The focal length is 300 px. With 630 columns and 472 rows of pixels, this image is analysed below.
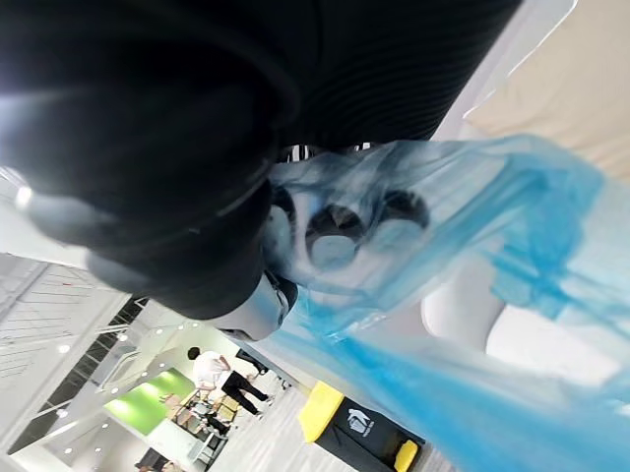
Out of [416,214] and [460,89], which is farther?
[416,214]

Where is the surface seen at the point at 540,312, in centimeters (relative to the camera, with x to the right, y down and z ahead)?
(17.7, 4.7, 22.4)

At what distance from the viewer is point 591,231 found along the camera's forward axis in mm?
196

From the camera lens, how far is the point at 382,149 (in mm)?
74

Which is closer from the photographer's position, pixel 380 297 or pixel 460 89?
pixel 460 89

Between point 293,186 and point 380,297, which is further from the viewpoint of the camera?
point 380,297

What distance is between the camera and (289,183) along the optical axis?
0.09 m

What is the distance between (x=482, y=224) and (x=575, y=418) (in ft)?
0.32

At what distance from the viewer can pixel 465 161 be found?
0.12m

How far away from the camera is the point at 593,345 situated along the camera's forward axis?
0.16m

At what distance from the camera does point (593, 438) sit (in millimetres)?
126

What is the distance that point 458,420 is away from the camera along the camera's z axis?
0.19 meters

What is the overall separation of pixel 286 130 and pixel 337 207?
44 millimetres

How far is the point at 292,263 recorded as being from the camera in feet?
0.38

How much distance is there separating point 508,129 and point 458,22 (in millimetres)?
733

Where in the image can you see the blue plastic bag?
[464, 295]

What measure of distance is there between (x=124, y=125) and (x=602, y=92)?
0.69 meters

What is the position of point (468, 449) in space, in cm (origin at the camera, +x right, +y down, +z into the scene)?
(10.0, 12.5, 18.5)
